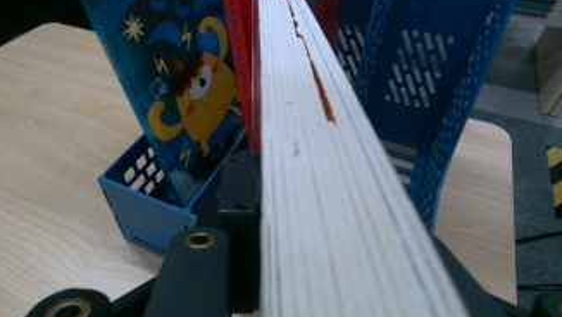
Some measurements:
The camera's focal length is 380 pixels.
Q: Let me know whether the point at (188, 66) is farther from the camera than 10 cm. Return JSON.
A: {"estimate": true}
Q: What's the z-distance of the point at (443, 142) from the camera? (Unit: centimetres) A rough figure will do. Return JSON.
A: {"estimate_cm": 34}
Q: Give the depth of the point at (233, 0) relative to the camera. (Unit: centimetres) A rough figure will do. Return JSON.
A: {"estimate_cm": 22}
